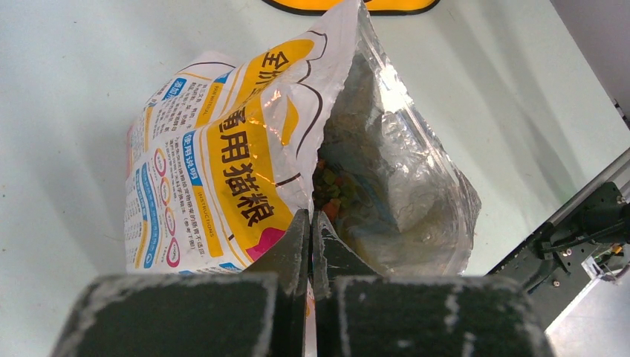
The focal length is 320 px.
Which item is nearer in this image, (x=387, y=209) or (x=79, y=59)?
(x=387, y=209)

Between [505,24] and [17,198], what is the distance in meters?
0.79

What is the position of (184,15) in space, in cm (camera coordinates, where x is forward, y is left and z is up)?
(43.4, 18.2, 22.3)

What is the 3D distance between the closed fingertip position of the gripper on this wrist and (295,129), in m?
0.04

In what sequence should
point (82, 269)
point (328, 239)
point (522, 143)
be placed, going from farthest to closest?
point (522, 143) → point (82, 269) → point (328, 239)

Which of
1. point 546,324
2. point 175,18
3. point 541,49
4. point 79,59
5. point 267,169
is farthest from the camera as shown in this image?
point 541,49

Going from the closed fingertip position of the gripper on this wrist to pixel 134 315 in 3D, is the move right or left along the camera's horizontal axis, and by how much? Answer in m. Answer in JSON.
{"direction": "left", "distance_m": 0.016}

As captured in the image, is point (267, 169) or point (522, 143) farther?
point (522, 143)

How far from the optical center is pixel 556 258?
52.2 centimetres

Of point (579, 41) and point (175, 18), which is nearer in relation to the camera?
point (175, 18)

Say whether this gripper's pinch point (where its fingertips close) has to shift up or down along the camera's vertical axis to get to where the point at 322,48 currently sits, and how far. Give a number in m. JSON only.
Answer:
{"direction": "up", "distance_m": 0.098}

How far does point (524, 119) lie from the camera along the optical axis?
0.56 meters

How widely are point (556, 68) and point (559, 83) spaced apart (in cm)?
3.1

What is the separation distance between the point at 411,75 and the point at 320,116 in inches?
16.73

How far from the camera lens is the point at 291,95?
0.519 ft

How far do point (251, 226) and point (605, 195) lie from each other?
668 millimetres

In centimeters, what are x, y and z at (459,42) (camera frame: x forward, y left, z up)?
(55.5, -24.9, 24.0)

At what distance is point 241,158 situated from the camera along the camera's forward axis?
0.568 ft

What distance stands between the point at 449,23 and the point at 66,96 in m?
0.59

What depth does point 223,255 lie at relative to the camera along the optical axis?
0.601 feet

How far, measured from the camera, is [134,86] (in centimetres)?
40.0

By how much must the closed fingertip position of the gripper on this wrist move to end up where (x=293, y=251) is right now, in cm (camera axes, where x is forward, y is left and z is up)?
(-5.5, 0.5, -0.4)

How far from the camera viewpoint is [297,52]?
20.8 centimetres

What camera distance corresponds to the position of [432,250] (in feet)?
0.76

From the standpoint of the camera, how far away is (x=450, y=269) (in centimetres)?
22.0

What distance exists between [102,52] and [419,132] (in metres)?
0.40

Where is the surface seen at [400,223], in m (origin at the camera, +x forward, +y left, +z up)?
(0.250, -0.065, -0.035)
